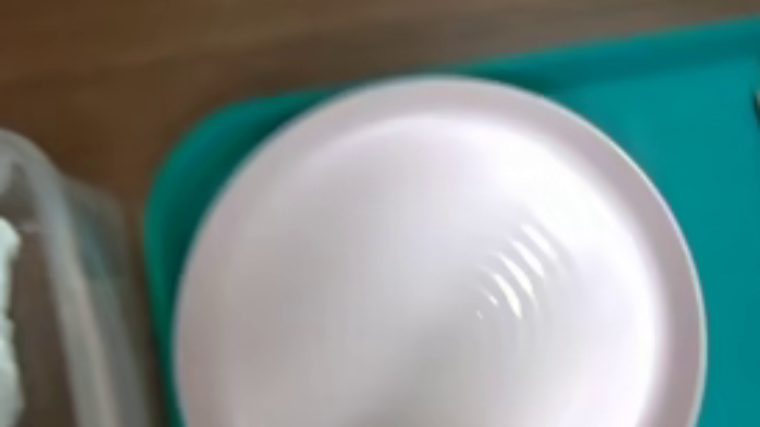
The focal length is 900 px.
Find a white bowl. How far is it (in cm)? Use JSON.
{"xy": [445, 334], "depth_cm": 33.7}
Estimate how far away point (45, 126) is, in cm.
34.0
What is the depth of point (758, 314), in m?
0.348
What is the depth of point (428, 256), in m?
0.336
